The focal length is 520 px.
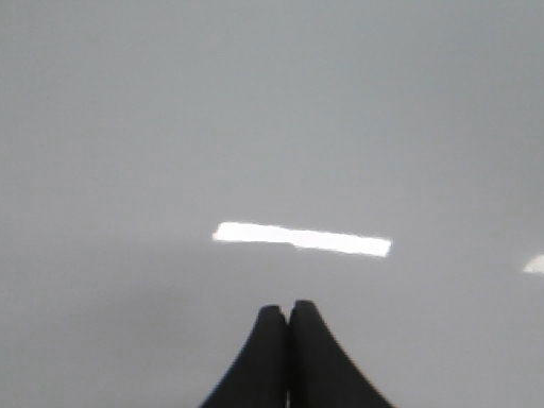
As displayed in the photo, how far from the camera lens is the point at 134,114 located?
0.668 feet

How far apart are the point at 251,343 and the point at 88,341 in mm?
122

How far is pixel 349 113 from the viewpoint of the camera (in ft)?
0.657

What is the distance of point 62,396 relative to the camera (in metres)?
0.194

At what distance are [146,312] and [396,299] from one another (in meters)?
0.094

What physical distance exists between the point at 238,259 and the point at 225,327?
0.026 meters

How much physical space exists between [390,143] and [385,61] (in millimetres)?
32

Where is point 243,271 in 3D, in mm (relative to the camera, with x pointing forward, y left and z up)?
(197, 11, -25)

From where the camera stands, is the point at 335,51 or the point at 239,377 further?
the point at 335,51

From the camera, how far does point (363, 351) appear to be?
193mm

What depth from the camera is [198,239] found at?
0.651 ft

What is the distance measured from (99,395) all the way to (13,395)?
0.102ft

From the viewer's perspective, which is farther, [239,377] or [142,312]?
[142,312]

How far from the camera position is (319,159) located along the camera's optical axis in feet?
0.655

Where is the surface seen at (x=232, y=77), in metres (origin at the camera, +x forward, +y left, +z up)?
(0.203, 0.015, 0.049)

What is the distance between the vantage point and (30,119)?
0.204 metres

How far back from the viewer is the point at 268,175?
0.655 feet

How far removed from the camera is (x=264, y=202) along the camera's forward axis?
19.9cm

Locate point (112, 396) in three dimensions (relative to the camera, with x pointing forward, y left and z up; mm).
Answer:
(194, 58, -70)

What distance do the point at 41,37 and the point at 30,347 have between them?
4.65 inches

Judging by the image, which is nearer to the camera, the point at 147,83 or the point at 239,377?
the point at 239,377
